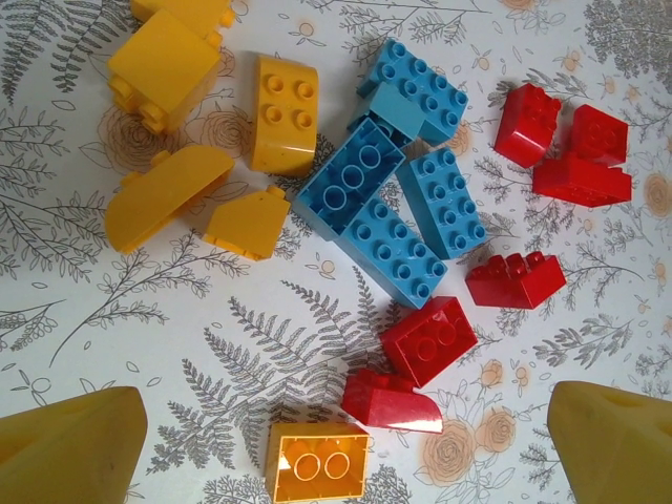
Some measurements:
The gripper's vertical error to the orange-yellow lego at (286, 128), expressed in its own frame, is 4 centimetres up.
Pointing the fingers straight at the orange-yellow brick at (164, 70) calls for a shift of 8 centimetres left and 7 centimetres up.
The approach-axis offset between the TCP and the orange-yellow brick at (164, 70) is 13 centimetres.
